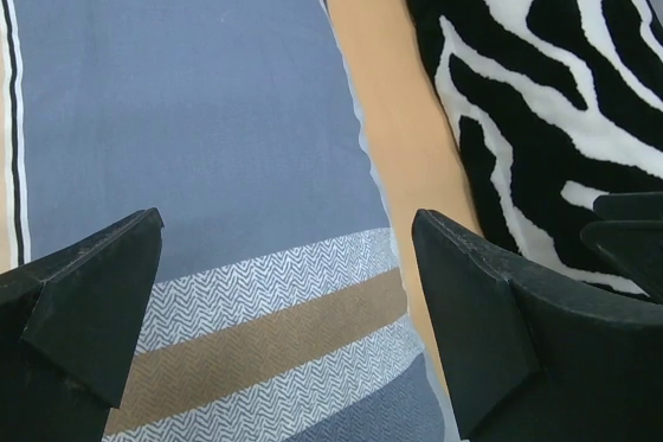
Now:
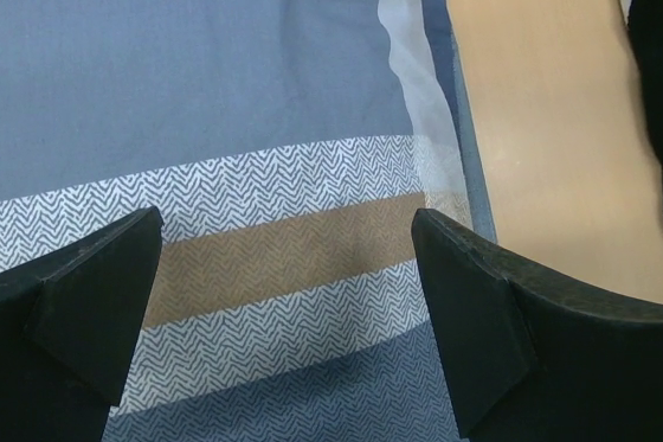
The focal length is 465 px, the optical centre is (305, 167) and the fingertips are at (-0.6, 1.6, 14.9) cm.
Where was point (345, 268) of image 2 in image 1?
[340, 339]
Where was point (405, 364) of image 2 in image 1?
[381, 412]
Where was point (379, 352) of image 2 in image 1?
[365, 404]
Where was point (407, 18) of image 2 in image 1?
[369, 144]
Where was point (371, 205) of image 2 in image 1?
[355, 287]
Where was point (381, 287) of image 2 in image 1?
[365, 352]
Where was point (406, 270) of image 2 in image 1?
[378, 336]
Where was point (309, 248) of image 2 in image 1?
[316, 325]
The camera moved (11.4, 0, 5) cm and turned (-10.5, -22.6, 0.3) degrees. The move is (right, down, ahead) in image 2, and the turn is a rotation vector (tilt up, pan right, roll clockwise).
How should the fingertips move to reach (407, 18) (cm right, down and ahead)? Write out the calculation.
In image 1: (369, 144)
Lens distortion: small
Without the rotation = (369, 144) rotated by (10.5, 22.6, -0.3) degrees = (584, 44)
Shift in x = 584 − 407 = 177 px
Pixels from centre = 584 − 305 = 279 px
Depth = (focal length × move right − pixels from centre × move ahead) ÷ shift = (465 × 11.4 − 279 × 5) ÷ 177 = (5301 − 1395) ÷ 177 = 3906 ÷ 177 = 22.1 cm
Right of the camera = (x − centre x) × depth ÷ focal length = (407 − 305) × 22.1 ÷ 465 = 4.8 cm
Down from the camera = (y − centre y) × depth ÷ focal length = (18 − 167) × 22.1 ÷ 465 = -7.1 cm
Offset = (right, down, depth) − fingertips = (4.8, -7.1, 22.1) − (-0.6, 1.6, 14.9) = (5.4, -8.7, 7.2) cm
If I closed now, would that point be between the fingertips? no
